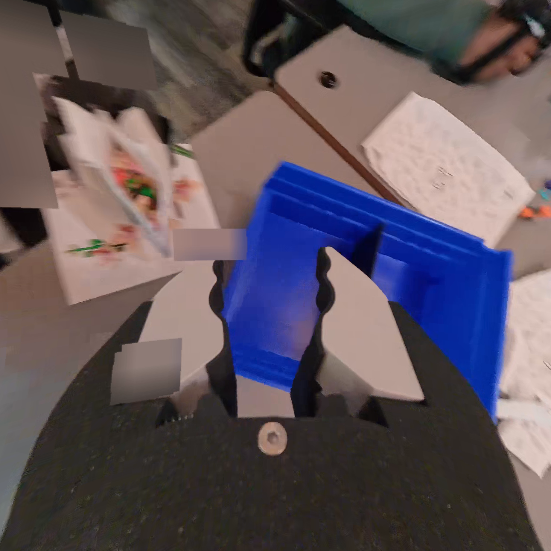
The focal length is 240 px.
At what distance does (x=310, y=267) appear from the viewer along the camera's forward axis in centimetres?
34.2

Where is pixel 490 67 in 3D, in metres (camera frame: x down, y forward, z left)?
(-0.369, 0.422, -0.381)

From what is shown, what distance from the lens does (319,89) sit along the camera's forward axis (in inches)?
15.44

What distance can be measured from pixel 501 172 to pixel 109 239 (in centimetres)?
59.9

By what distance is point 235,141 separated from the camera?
1.192ft

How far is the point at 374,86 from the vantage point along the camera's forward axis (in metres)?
0.414

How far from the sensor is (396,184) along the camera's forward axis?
1.240 ft

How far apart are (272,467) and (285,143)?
41.4 centimetres

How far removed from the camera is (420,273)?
36.6 centimetres

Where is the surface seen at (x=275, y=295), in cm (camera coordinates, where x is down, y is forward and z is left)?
(2.7, 32.8, 0.0)

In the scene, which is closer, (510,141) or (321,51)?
(321,51)

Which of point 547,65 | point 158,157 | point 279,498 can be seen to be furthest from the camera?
point 547,65

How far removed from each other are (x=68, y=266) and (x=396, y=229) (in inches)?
15.92

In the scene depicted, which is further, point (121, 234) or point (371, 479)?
point (121, 234)

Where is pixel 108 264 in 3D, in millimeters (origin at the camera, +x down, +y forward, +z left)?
(-15, 302, 211)

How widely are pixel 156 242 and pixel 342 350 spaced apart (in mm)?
163

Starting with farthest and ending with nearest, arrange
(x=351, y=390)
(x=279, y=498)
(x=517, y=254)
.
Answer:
(x=517, y=254)
(x=351, y=390)
(x=279, y=498)

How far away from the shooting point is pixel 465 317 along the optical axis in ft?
0.970

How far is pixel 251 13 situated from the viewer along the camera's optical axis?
62.6 centimetres

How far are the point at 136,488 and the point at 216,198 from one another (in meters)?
0.338

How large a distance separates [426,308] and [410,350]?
336 mm

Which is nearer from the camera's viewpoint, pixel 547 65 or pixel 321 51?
pixel 321 51

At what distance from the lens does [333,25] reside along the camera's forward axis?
464 mm
